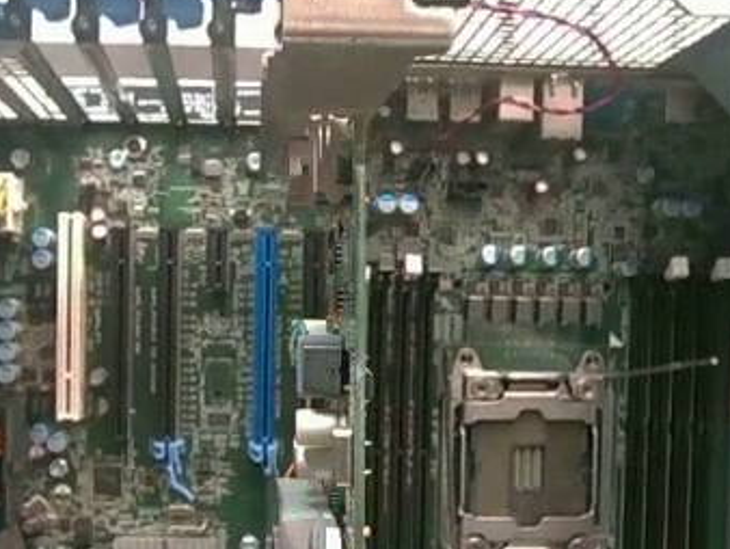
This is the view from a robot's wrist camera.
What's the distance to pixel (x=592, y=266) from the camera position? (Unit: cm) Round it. 39 centimetres, roughly.
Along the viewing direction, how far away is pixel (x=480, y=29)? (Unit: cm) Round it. Around 31 centimetres.
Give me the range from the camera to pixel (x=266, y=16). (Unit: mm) I'd say 261 millimetres.
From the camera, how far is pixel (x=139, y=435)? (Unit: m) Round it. About 0.35 metres.
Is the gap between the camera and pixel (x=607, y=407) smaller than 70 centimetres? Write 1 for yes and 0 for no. 1
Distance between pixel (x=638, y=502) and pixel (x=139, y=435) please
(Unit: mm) 220 millimetres
